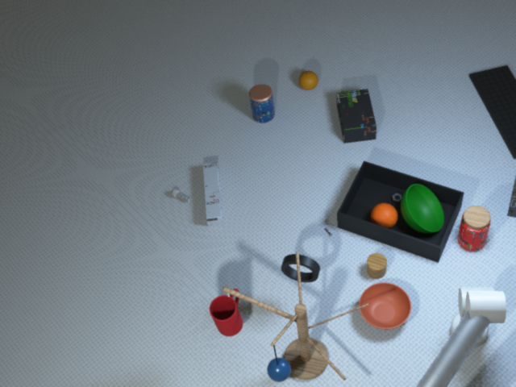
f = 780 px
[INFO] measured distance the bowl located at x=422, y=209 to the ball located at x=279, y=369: 0.7 meters.
